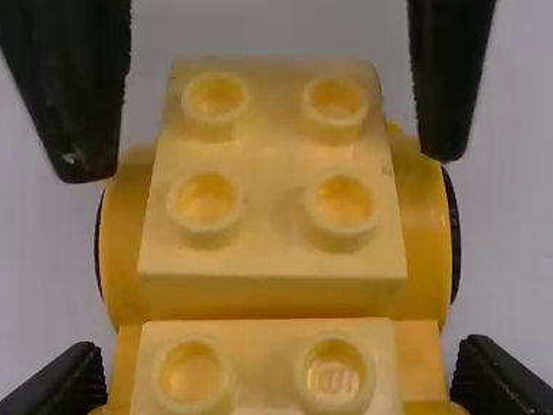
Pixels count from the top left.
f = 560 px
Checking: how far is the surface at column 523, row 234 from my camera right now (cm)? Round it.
About 12 cm
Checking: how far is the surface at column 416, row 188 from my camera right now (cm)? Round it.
About 8 cm
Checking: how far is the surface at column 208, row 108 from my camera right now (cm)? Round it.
About 8 cm
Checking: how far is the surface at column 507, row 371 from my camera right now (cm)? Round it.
About 8 cm
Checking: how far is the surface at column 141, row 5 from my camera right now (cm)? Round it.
About 16 cm
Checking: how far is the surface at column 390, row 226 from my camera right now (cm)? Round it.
About 7 cm
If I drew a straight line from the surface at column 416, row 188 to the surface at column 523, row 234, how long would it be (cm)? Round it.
About 5 cm
